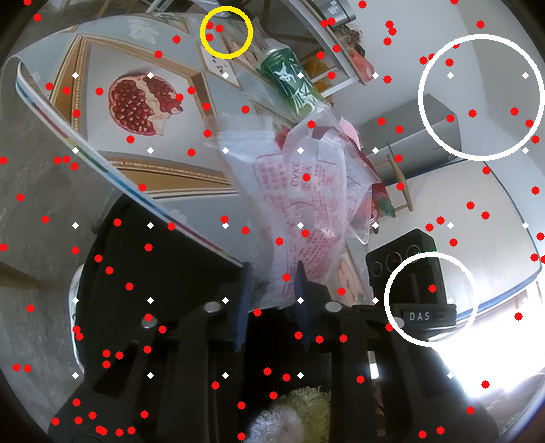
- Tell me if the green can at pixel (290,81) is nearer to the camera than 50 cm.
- Yep
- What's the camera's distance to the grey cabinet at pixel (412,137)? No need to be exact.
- 163 cm from the camera.
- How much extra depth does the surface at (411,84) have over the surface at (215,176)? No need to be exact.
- 154 cm.
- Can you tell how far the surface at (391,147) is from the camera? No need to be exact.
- Around 177 cm.
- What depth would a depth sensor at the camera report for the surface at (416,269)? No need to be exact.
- Maybe 16 cm.
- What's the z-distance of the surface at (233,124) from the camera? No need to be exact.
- Depth: 17 cm.
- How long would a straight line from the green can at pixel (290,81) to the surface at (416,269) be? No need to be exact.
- Best guess: 34 cm.
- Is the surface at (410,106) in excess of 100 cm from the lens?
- Yep
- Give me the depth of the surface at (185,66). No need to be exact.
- Maybe 14 cm.
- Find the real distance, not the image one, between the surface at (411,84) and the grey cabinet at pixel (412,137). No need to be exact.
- That's roughly 78 cm.
